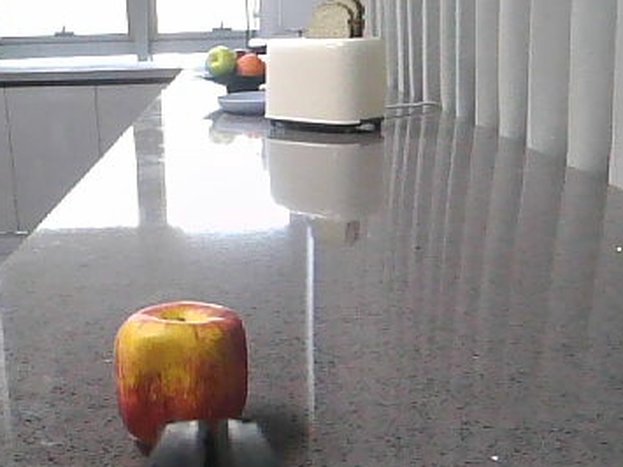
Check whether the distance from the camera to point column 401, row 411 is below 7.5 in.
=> No.
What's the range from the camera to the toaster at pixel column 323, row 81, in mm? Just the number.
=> 1721
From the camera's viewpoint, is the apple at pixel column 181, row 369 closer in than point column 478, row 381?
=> Yes.
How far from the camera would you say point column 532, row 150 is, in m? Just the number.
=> 1.393
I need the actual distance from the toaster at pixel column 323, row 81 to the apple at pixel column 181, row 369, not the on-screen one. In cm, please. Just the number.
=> 136.8
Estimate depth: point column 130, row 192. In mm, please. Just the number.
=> 1105
